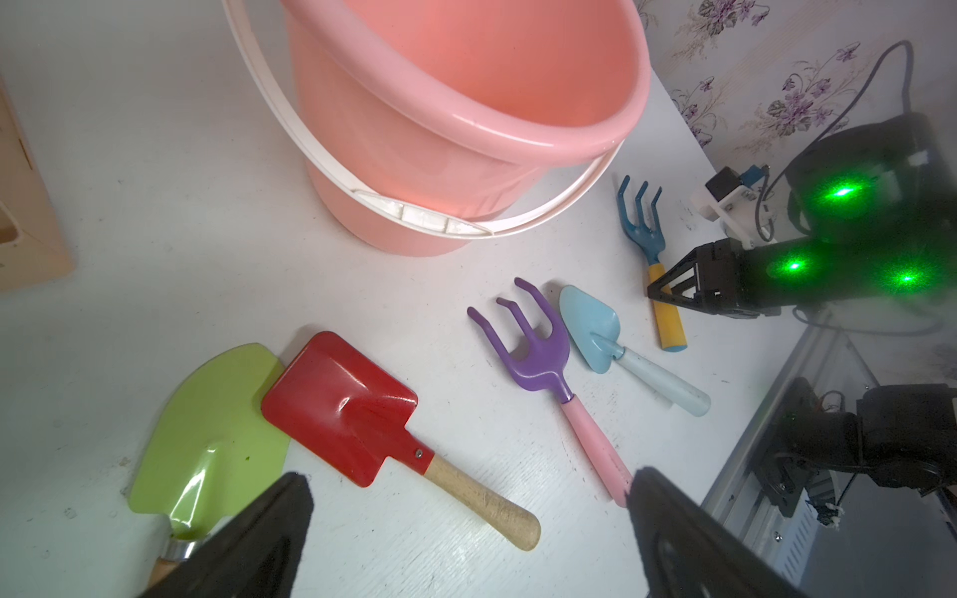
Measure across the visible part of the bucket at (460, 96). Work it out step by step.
Real size ≈ 17.6 cm
Opposite edges: (284, 128), (633, 128)
Size in the image = 633 - 284 = 349 px
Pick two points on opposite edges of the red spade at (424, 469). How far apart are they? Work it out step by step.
Real size ≈ 20.0 cm
Opposite edges: (288, 367), (531, 548)
Size in the image = √((531 - 288)² + (548 - 367)²) = 303 px
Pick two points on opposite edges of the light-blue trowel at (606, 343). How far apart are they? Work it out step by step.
Real size ≈ 16.1 cm
Opposite edges: (559, 300), (672, 402)
Size in the image = √((672 - 559)² + (402 - 300)²) = 152 px
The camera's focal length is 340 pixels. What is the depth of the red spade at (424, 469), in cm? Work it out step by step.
Depth = focal length · real size / size in the image = 340 · 20.0 / 303 = 22.4 cm
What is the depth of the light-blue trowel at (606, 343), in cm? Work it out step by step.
Depth = focal length · real size / size in the image = 340 · 16.1 / 152 = 36.0 cm
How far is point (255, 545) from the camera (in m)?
0.071
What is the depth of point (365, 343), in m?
0.262
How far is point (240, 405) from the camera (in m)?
0.213
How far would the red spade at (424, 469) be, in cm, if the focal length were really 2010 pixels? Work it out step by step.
Depth = focal length · real size / size in the image = 2010 · 20.0 / 303 = 132.7 cm
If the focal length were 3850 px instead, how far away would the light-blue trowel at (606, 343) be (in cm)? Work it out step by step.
Depth = focal length · real size / size in the image = 3850 · 16.1 / 152 = 407.8 cm
